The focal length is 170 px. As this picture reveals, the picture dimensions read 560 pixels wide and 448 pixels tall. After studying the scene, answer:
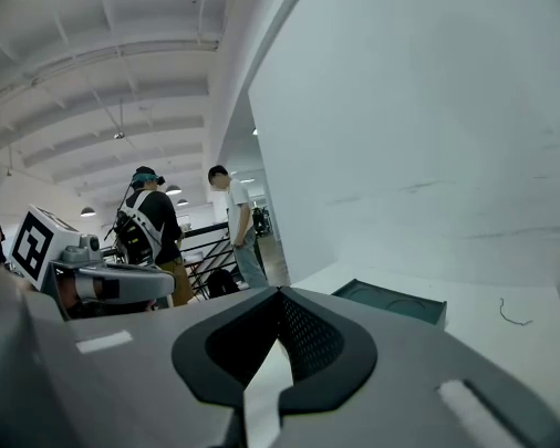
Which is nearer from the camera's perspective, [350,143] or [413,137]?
[413,137]

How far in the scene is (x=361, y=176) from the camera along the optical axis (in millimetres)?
539

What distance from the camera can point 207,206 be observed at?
4559mm

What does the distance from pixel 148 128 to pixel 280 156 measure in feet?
12.33

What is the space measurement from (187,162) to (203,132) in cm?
126.9

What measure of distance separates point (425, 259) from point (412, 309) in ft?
0.77

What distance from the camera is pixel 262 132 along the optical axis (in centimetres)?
110.3

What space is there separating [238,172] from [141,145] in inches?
103.81

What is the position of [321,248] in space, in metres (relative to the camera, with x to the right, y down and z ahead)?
(0.216, 0.129, 0.858)

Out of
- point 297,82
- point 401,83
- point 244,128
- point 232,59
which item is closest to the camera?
point 401,83

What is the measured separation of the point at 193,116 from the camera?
3105 mm

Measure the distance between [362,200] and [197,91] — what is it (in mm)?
3468

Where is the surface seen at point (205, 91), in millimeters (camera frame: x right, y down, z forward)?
(-1421, -2453, 2419)

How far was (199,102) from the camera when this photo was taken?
2.66 meters

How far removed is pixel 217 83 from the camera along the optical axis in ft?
5.76

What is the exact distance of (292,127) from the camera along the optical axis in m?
0.80

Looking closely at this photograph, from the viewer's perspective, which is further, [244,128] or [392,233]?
[244,128]

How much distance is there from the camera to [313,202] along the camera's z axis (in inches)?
32.29

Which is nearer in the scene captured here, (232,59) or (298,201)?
(298,201)

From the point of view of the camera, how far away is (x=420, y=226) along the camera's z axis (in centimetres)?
40.2

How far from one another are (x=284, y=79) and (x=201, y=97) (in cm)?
290.6

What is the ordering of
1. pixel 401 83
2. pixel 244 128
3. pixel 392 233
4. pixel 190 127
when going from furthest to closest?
pixel 190 127 > pixel 244 128 > pixel 392 233 > pixel 401 83

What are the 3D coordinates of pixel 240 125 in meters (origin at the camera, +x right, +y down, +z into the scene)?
(-0.467, -1.149, 1.737)
